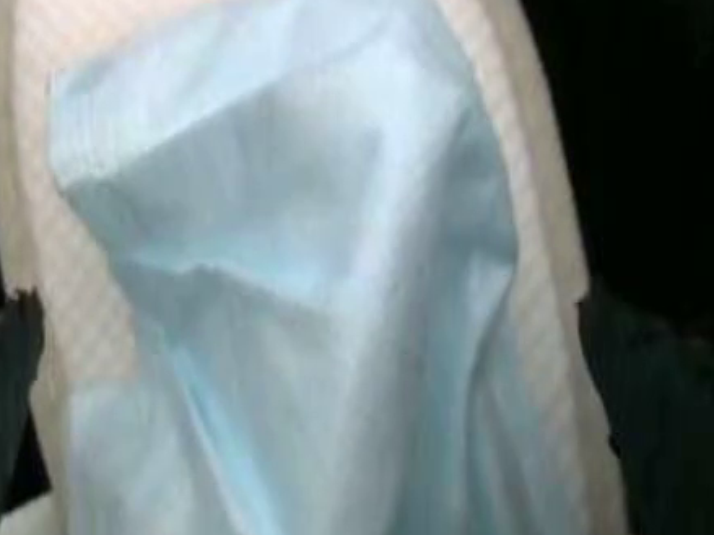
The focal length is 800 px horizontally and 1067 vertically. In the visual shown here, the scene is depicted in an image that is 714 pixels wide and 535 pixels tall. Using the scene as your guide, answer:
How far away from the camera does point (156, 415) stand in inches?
5.28

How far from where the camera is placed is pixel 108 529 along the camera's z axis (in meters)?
0.13

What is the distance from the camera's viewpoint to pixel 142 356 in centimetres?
13.8

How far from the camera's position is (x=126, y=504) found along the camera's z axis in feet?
0.42
